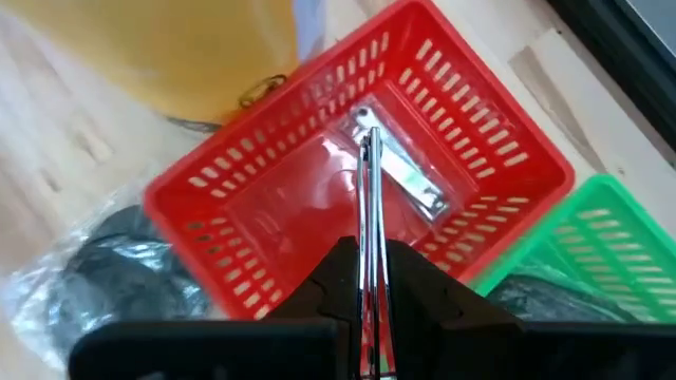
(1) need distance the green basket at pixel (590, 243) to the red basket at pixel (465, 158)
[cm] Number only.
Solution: 7.7
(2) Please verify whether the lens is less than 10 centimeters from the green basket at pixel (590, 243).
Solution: no
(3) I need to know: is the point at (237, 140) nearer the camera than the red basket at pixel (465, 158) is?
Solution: yes
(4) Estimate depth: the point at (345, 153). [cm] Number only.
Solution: 19.9
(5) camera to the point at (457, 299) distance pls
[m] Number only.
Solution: 0.066
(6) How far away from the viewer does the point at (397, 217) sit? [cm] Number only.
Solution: 19.8
